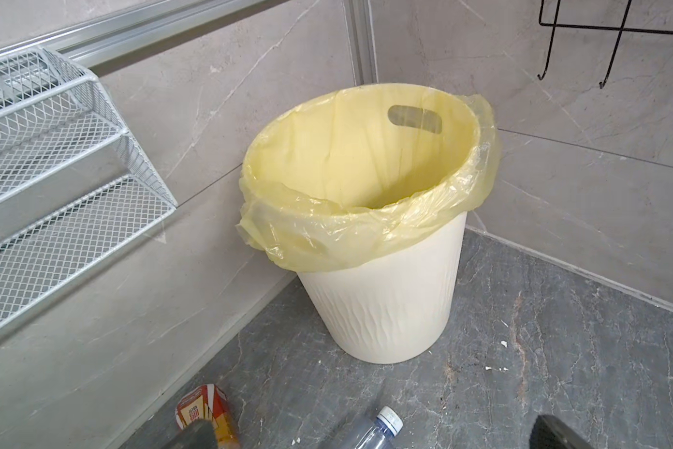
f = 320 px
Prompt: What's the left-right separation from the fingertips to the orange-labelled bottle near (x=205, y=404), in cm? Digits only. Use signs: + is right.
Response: -23

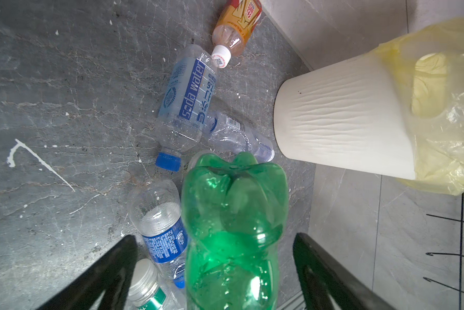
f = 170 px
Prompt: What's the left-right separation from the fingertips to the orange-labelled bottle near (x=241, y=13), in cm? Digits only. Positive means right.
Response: 4

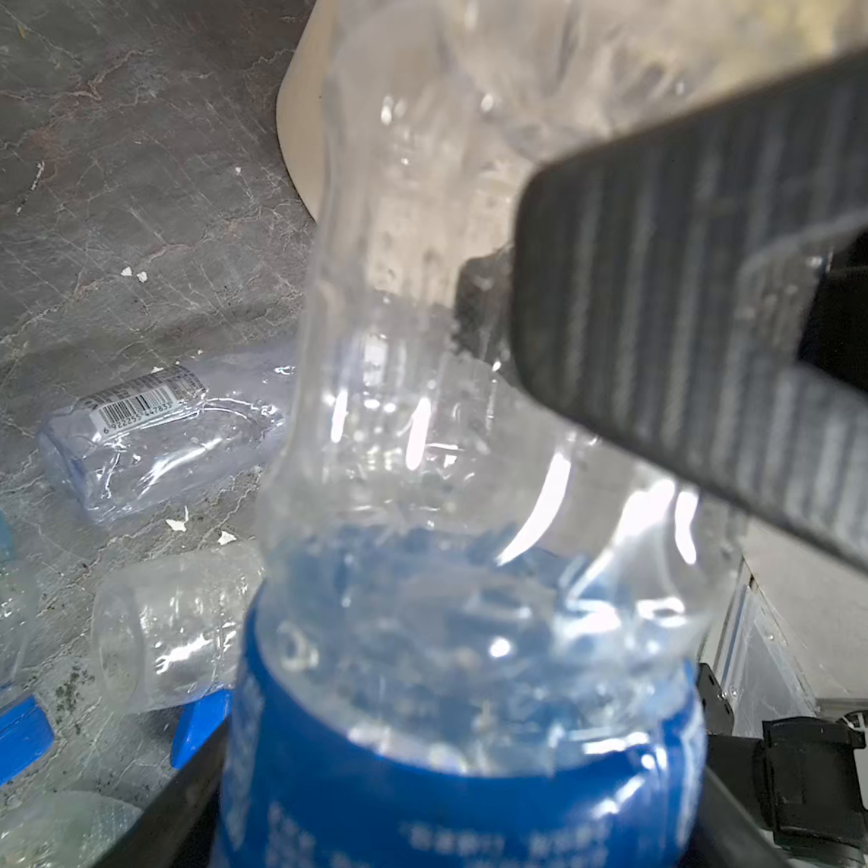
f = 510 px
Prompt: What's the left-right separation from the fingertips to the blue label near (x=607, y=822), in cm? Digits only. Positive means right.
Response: 2

